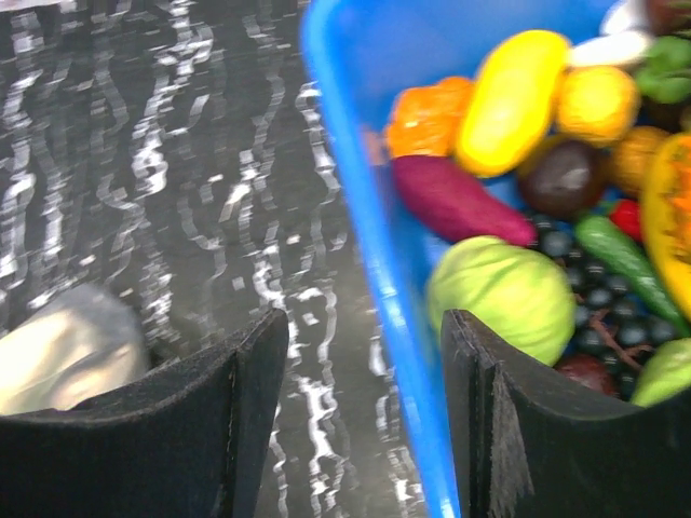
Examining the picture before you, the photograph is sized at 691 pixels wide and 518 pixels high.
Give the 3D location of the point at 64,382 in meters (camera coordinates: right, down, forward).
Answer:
(-0.201, 0.089, 0.353)

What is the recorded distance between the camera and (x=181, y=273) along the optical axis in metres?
0.41

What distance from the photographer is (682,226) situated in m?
0.23

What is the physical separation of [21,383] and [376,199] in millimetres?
287

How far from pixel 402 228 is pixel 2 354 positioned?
0.30 meters

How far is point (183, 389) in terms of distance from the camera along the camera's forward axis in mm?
84

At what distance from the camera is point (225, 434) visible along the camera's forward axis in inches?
3.49

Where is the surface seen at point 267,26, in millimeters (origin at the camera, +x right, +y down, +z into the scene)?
(-70, -210, 431)

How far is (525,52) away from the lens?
323mm

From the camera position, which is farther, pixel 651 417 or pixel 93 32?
pixel 93 32

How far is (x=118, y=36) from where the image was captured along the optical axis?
46.0 centimetres

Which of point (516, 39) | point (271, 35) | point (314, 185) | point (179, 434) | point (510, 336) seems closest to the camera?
point (179, 434)

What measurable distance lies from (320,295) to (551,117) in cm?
22.5

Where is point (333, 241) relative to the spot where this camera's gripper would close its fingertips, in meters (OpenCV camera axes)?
(-0.015, -0.033, 0.243)

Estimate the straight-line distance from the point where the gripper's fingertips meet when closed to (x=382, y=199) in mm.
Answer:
139

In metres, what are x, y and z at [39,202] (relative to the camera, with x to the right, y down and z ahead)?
(-0.278, -0.052, 0.452)

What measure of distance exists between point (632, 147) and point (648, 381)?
0.16 metres

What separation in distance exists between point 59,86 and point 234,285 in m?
0.26

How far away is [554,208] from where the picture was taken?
1.011 feet

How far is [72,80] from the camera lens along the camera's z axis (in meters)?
0.46

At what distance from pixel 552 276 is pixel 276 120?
269 millimetres

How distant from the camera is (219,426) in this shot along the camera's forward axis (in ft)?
0.28

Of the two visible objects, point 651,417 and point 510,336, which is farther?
point 510,336

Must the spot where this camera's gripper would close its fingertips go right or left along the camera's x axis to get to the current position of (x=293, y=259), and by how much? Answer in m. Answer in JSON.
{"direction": "left", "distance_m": 0.049}

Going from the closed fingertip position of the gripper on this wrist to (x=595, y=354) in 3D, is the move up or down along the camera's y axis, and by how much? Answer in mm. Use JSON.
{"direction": "down", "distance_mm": 46}

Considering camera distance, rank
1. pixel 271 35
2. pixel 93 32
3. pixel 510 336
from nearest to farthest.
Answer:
pixel 510 336
pixel 271 35
pixel 93 32

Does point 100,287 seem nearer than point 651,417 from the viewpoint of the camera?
No
